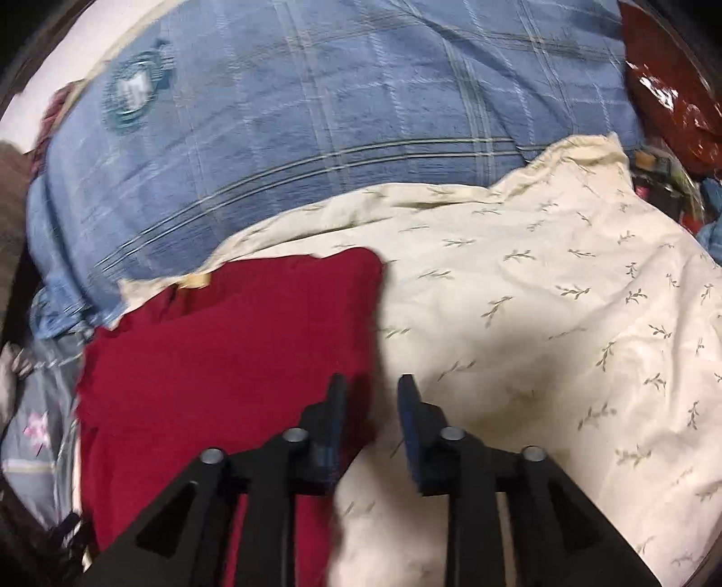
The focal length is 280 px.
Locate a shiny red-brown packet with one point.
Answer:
(668, 100)

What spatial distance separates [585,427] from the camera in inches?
3.95

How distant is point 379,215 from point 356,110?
118 millimetres

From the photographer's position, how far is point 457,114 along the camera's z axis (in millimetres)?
219

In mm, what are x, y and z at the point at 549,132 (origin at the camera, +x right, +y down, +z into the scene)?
(208, -201, 214)

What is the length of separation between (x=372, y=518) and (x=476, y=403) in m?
0.08

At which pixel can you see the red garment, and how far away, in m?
(226, 361), 0.172 m

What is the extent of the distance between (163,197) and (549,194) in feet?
1.50

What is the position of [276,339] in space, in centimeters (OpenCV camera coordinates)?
(-5.9, 1.9, 17.5)

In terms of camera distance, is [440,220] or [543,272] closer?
[543,272]

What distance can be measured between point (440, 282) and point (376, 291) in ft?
0.15

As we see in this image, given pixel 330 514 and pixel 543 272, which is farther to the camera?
pixel 543 272

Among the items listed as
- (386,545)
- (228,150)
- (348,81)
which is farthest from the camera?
(228,150)

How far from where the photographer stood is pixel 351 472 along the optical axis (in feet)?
0.42

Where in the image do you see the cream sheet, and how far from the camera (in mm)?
(542, 339), 144 mm

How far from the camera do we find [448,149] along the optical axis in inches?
9.47

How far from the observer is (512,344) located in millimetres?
150

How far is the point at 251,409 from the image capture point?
14.4 centimetres

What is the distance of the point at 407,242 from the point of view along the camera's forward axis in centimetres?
24.1

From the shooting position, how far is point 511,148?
231mm
